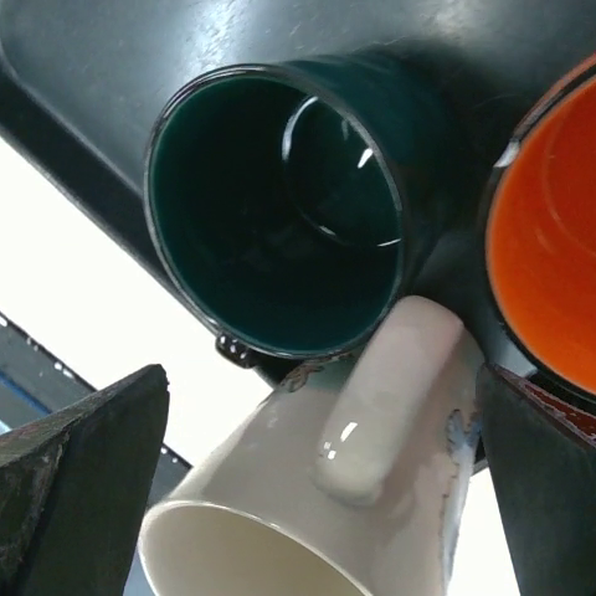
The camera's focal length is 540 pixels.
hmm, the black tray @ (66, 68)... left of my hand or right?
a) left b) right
a)
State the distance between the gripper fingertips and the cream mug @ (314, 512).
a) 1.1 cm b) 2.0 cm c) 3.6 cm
c)
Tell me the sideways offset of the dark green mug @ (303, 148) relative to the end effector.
Left by 0.9 cm.
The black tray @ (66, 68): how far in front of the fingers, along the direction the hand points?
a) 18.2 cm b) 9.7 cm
a)
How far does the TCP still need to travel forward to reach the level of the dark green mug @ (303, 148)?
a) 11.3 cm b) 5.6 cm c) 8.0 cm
a)
